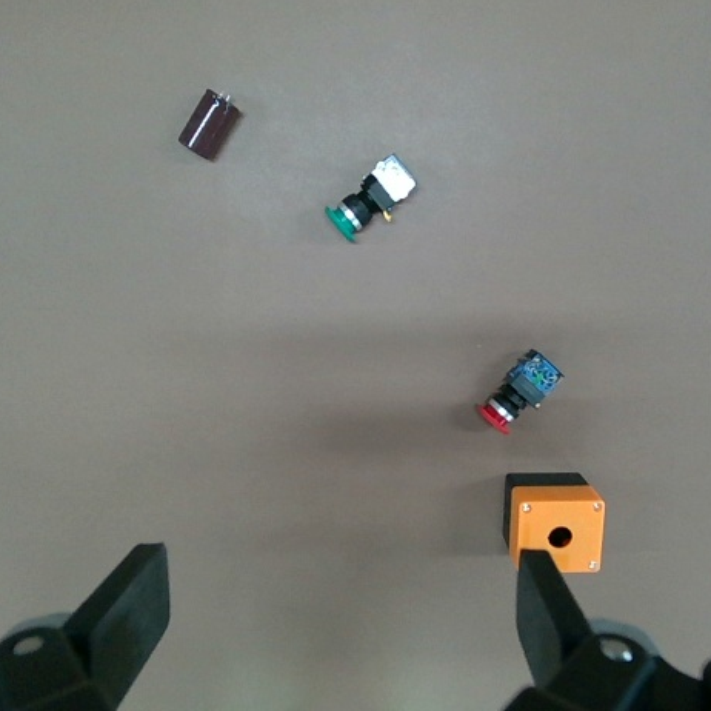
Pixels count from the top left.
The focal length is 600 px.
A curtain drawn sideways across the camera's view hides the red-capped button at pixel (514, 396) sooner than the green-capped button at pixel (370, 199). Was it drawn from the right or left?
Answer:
Right.
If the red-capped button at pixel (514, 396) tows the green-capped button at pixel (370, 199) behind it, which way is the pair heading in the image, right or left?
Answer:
Right.
